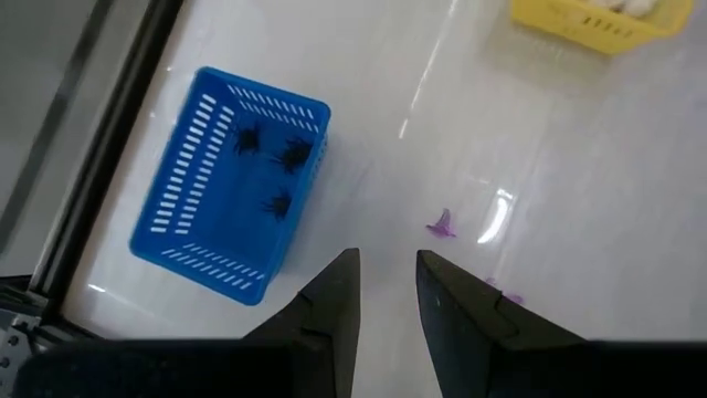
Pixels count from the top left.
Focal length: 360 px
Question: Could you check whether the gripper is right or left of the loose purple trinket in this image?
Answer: left

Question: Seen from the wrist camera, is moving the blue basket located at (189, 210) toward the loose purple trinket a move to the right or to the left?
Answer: right

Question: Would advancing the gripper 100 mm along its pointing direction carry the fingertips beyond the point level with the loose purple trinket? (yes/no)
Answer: No.

